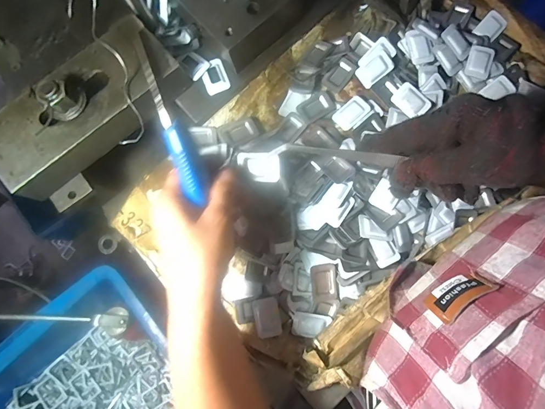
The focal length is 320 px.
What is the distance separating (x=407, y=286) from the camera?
0.286 m

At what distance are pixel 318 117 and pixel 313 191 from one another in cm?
9.1

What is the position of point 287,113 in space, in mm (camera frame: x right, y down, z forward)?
(19, -107, 372)

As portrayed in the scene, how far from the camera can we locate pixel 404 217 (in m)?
0.325

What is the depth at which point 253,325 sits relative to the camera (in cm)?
34.0

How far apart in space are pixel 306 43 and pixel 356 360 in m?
0.348

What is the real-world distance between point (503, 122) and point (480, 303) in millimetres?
132

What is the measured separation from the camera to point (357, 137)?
1.152 feet

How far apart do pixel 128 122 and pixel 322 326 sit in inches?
11.71

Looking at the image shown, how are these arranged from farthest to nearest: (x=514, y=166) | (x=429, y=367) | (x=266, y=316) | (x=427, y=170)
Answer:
(x=266, y=316) > (x=427, y=170) > (x=514, y=166) > (x=429, y=367)

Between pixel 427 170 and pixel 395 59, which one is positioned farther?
pixel 395 59

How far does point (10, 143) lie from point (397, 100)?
1.309ft

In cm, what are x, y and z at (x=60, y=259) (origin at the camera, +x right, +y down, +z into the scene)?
(-78.7, 20.5, 125.1)

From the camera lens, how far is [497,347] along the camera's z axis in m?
0.181

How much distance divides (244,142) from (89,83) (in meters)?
0.162

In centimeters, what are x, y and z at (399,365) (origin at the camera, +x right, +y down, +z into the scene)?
(9.2, 11.6, 22.3)

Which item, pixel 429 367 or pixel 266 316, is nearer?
pixel 429 367

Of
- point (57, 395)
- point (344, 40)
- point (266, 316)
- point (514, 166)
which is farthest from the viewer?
point (57, 395)

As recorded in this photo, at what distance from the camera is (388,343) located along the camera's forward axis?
0.244m

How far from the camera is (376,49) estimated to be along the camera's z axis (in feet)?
1.176

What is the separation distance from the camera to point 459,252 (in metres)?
0.260

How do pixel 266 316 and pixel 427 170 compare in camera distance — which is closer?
pixel 427 170

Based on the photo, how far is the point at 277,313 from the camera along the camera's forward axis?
33.6cm
